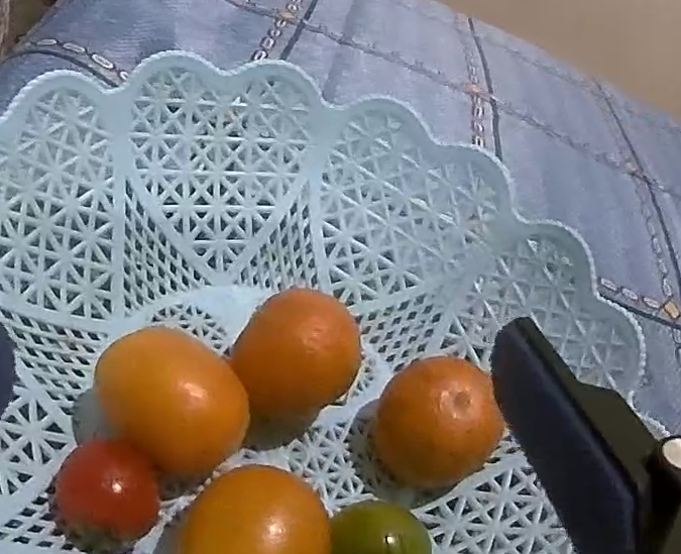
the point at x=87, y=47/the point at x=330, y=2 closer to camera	The point at x=87, y=47
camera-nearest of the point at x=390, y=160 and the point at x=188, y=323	The point at x=188, y=323
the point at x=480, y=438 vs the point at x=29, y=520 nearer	The point at x=29, y=520
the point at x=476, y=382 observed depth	182 millimeters
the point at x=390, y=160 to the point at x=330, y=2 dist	232 millimeters
